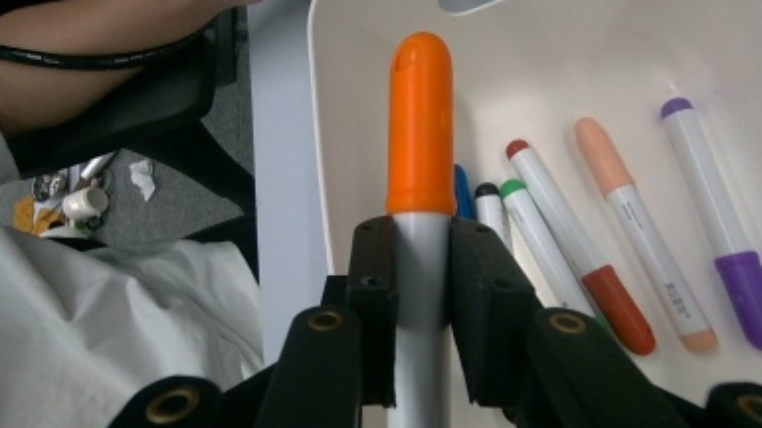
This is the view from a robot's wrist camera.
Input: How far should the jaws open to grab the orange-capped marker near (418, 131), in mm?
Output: 16 millimetres
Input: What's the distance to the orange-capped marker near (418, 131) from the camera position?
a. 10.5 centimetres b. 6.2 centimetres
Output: a. 10.5 centimetres
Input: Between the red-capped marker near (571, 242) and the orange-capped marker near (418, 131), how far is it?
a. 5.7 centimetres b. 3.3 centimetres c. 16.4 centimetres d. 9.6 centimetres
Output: c. 16.4 centimetres
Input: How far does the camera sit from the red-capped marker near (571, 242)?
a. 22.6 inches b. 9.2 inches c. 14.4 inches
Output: b. 9.2 inches
